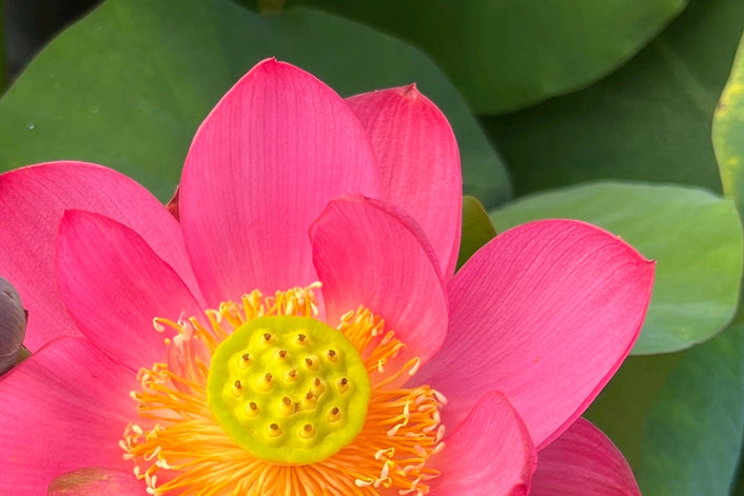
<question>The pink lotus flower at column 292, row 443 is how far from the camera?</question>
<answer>385 millimeters</answer>
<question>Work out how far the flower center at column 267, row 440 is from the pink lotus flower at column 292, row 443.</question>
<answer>6 millimeters</answer>
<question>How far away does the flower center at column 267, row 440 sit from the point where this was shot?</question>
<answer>386 millimeters</answer>
